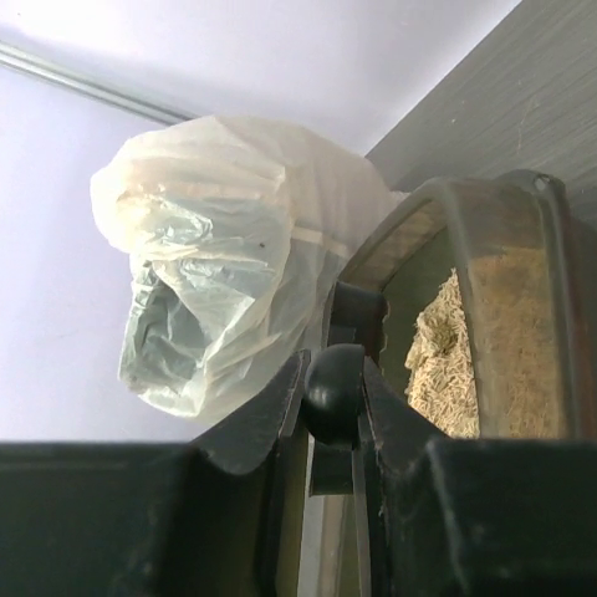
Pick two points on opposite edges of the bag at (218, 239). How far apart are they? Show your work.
Actual size ≈ 28.7 cm
Edge pixels: (137, 392), (281, 122)
Apparent size = √((281 − 137)² + (392 − 122)²) = 306 px
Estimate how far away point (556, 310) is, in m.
0.235
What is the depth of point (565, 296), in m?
0.234
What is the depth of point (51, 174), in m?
0.844
